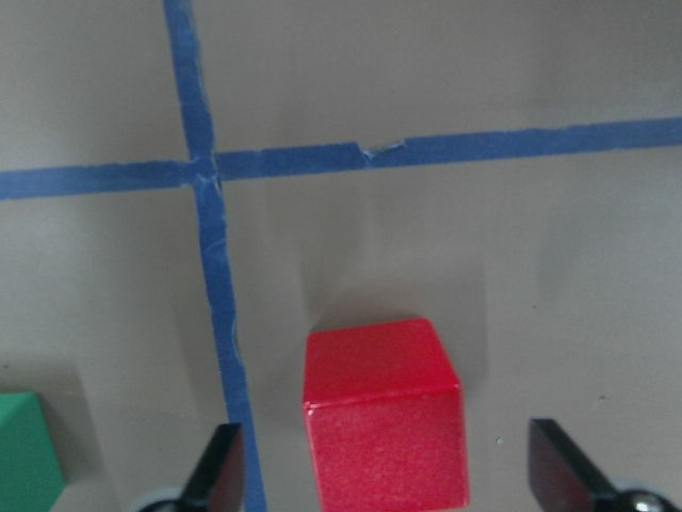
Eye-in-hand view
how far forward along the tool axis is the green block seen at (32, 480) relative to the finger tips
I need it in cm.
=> About 2.3 cm.
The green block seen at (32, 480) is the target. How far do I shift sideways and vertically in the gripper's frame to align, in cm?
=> Go 13.1 cm to the left and 3.0 cm down.
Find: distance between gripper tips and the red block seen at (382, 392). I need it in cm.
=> I estimate 1.7 cm.
